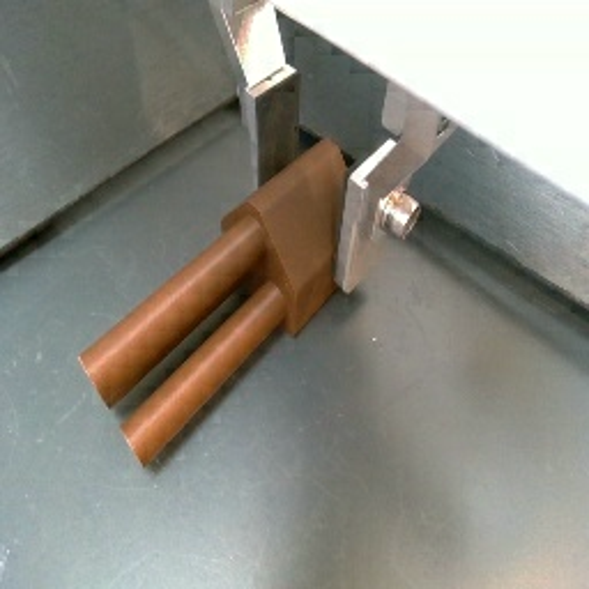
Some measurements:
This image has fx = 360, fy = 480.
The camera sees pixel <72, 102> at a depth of 16.3 centimeters.
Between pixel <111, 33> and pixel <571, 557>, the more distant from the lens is pixel <111, 33>.
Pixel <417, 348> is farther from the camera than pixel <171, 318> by 2.0 centimeters.
